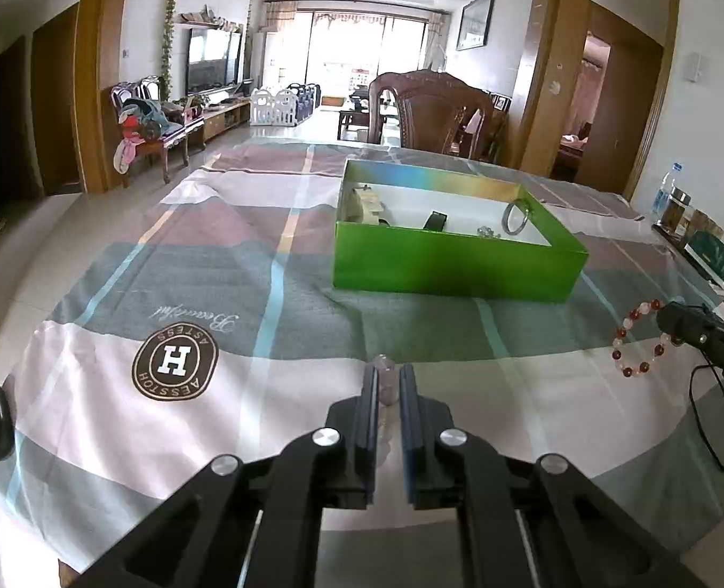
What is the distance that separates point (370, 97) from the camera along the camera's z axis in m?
1.000

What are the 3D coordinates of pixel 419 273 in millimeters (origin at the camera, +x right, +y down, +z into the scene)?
(55, -20, 312)

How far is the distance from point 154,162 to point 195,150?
0.528m

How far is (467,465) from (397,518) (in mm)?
141

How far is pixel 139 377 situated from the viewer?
0.704ft

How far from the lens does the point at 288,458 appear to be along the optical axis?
0.065m

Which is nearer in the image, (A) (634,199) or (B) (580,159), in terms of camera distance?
(A) (634,199)

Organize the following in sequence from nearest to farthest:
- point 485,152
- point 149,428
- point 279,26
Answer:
1. point 149,428
2. point 485,152
3. point 279,26

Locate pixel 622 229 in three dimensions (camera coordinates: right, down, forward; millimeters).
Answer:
(624, -156, 595)

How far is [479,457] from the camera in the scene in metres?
0.063

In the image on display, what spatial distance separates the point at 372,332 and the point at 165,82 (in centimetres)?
411.7

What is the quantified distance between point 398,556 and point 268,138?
2.846ft

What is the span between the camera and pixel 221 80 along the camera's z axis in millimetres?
3871

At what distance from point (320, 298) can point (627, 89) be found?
3624 millimetres

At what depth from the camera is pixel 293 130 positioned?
13.572ft

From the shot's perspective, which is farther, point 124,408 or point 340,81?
point 340,81

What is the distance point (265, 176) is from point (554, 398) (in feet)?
1.805

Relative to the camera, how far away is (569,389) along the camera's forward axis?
0.803 ft

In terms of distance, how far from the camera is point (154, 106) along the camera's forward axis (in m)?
2.222

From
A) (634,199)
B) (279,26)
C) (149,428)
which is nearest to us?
(149,428)

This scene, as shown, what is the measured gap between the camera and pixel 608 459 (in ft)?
0.613

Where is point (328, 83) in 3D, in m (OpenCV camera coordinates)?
(-0.657, -3.740, 4.966)

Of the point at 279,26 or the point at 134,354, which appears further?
the point at 279,26
